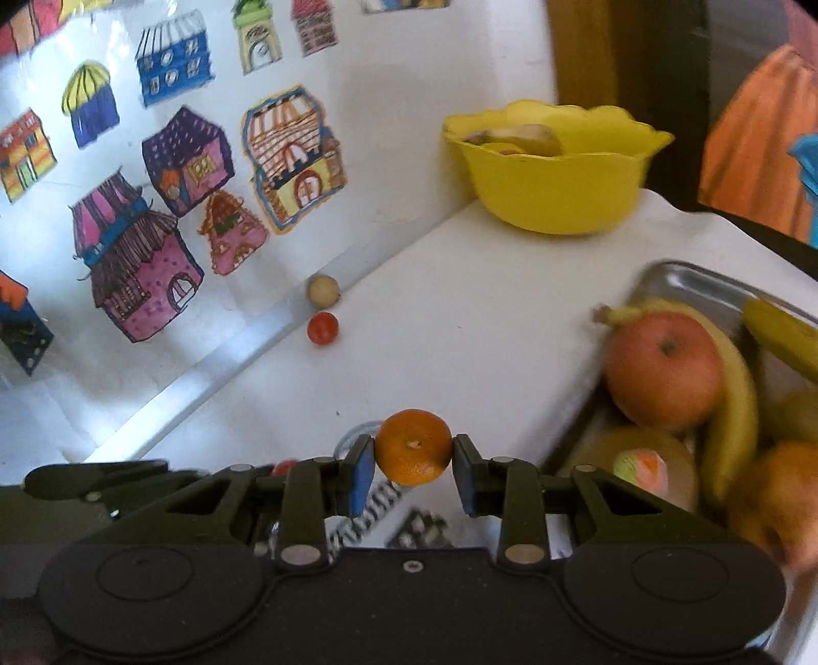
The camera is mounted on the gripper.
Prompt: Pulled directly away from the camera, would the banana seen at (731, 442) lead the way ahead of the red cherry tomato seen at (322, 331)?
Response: No.

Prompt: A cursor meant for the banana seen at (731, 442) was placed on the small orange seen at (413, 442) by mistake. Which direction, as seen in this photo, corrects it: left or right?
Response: Right.

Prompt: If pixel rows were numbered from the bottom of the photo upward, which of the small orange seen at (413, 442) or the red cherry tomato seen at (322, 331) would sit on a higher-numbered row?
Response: The red cherry tomato.

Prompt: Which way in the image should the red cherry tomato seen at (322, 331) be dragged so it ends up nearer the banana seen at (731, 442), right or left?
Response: Right.

